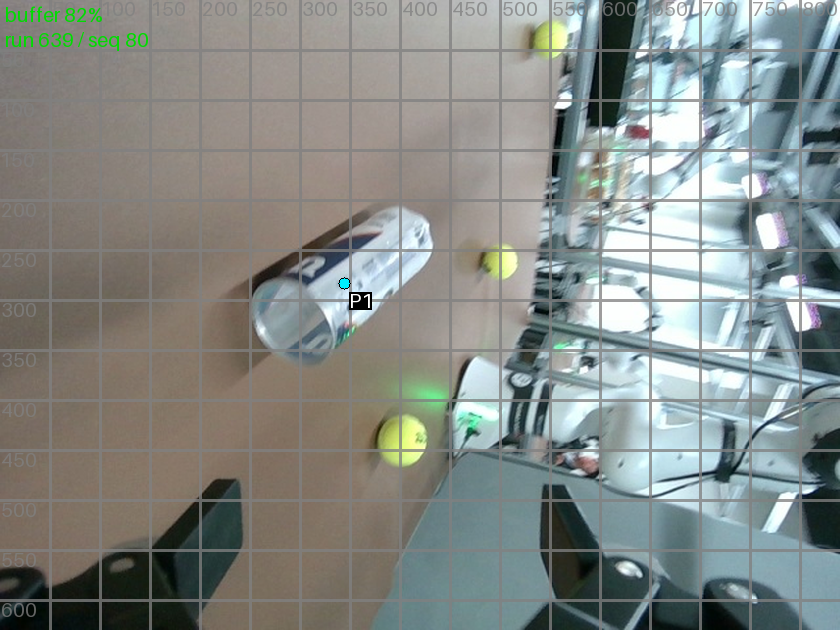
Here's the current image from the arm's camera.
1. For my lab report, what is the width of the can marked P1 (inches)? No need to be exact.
I'd say 3 inches.
